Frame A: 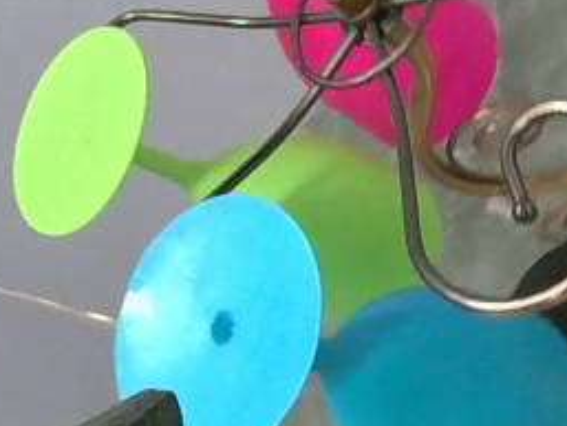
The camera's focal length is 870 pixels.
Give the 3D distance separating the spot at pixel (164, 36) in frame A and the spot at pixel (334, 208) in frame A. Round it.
That's roughly 33 cm.
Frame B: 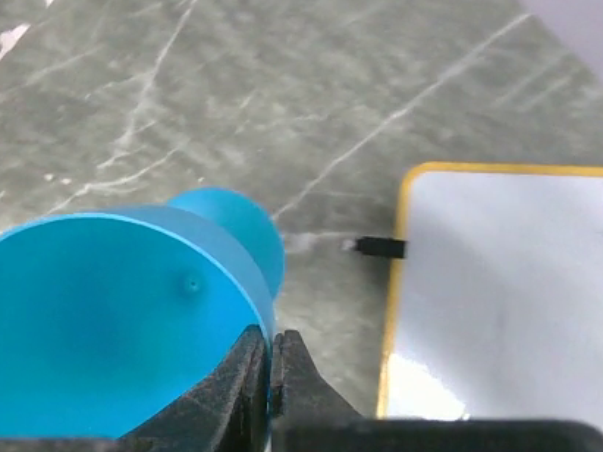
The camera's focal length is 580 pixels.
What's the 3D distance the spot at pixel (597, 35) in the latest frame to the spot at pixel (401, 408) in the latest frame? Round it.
Roughly 33 cm in a straight line.
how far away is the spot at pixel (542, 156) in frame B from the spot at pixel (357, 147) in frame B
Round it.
It's about 16 cm.
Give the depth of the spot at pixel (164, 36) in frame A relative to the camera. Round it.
Its depth is about 66 cm.
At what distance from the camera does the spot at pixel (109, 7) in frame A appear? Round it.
I'd estimate 63 cm.
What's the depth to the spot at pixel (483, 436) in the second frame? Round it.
About 3 cm from the camera.
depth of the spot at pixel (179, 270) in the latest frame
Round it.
It's about 21 cm away.
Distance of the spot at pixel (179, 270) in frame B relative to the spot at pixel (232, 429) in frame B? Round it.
The distance is about 14 cm.
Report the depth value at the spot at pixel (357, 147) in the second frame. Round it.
Looks like 43 cm.
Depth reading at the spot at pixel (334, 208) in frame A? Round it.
Around 37 cm.
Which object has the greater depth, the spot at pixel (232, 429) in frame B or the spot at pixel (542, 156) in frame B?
The more distant is the spot at pixel (542, 156) in frame B.
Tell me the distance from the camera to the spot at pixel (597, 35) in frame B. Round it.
About 47 cm from the camera.
